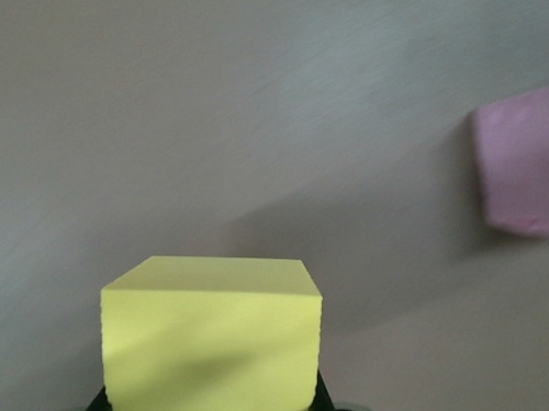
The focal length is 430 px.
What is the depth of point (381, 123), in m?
0.214
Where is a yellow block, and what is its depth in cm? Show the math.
Pixel: (212, 337)
Edges: (104, 370), (316, 370)
Size in the image = 316 − 104 = 212 px
Real size ≈ 6.0 cm
Depth = focal length × real size / size in the image = 430 × 6.0 / 212 = 12.2 cm
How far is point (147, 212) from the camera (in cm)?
22.1
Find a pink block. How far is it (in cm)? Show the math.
Pixel: (534, 135)
Edges: (534, 91), (534, 233)
Size in the image = 233 − 91 = 142 px
Real size ≈ 6.1 cm
Depth = focal length × real size / size in the image = 430 × 6.1 / 142 = 18.5 cm
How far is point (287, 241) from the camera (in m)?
0.221
